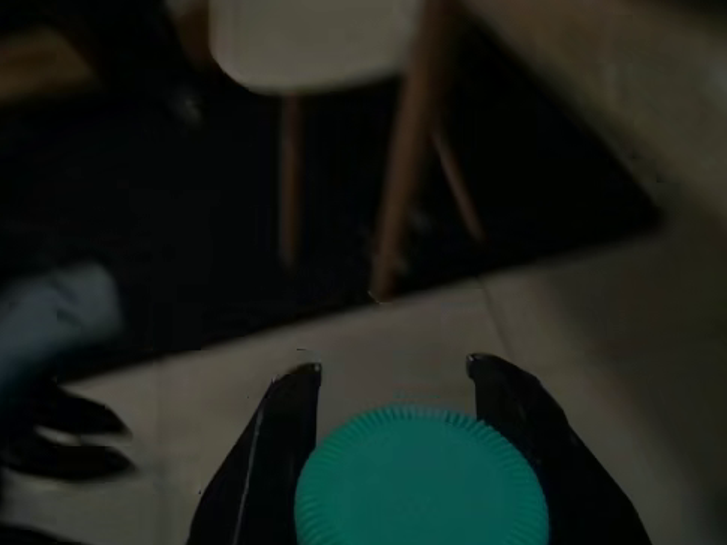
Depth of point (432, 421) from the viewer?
It's about 7.5 cm away.
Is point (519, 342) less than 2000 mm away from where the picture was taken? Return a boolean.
true
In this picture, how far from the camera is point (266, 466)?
It's 7.5 cm away.
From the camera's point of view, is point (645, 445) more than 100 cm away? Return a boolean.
false
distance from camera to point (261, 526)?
Around 6.7 cm.
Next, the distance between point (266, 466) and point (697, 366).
roughly 96.9 cm
